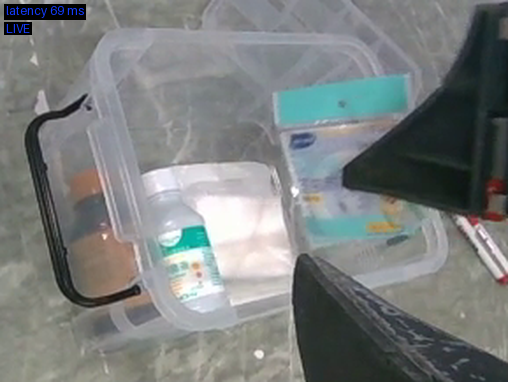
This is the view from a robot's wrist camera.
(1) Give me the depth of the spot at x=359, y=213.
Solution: That's 40.3 centimeters.
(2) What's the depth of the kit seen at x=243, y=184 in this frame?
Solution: Somewhere near 52.4 centimeters.
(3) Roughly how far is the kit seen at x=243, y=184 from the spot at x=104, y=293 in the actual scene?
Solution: About 16.8 centimeters apart.
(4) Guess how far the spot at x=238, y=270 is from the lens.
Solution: Roughly 48.2 centimeters from the viewpoint.
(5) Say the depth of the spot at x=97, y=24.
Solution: Maybe 50.9 centimeters.
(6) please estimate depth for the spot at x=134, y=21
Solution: The depth is 53.2 centimeters.
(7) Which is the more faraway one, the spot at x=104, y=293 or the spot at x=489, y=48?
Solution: It would be the spot at x=104, y=293.
